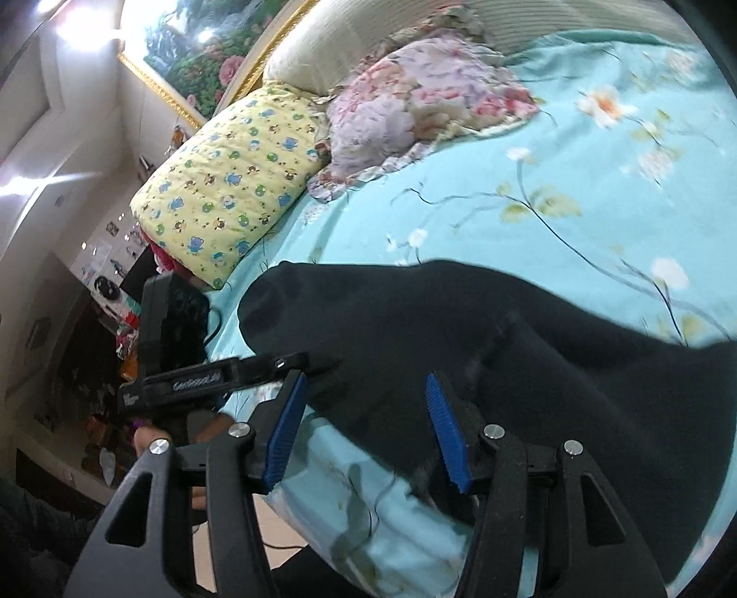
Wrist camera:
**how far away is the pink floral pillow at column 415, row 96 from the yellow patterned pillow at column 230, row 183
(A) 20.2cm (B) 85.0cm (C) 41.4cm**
C

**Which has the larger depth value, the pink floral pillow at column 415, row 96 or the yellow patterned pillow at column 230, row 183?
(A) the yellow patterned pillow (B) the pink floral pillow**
A

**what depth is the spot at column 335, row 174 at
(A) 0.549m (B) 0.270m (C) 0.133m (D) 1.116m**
A

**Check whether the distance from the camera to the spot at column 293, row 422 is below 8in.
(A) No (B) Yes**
B

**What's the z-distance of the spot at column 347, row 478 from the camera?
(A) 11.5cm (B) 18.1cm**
B

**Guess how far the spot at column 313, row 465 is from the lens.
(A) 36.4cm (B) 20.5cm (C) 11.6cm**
B

